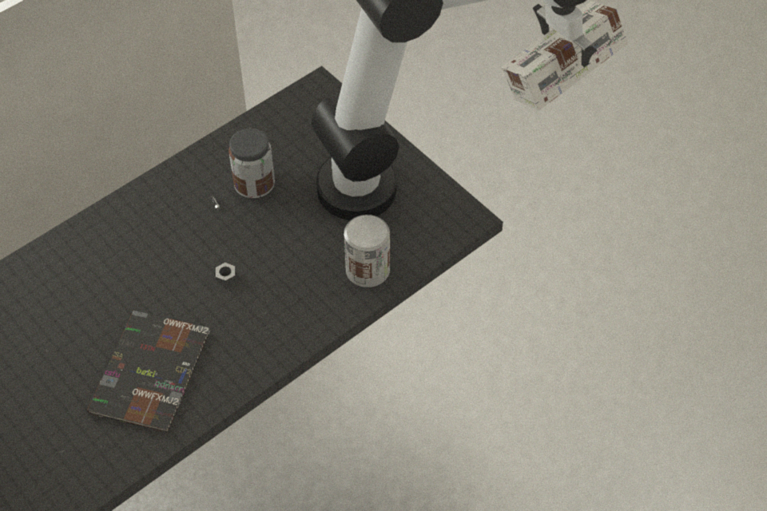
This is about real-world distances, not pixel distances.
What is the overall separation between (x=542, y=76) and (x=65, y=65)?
0.911m

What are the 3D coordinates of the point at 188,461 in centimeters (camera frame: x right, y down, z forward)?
(-41.7, 44.2, 276.7)

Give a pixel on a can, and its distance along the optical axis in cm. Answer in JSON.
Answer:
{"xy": [367, 251], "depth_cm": 207.5}

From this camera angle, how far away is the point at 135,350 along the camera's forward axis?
2.079 m

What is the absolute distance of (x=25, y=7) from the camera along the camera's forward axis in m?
2.302

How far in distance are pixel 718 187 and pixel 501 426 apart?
88.5 cm

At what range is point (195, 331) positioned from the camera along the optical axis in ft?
6.888

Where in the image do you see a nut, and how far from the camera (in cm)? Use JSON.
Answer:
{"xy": [225, 279], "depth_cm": 215.2}

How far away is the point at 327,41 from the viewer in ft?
11.549

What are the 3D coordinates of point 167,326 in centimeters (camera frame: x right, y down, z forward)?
(-35.2, 11.5, 210.6)

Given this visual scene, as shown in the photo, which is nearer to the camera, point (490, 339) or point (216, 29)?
point (216, 29)

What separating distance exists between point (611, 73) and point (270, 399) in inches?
51.70

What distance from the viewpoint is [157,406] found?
79.41 inches

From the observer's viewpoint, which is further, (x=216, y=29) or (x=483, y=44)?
(x=483, y=44)

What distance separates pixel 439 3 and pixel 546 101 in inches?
15.40

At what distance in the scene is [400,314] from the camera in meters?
2.988

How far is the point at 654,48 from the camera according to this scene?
349.9cm

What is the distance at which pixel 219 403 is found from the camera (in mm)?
2031
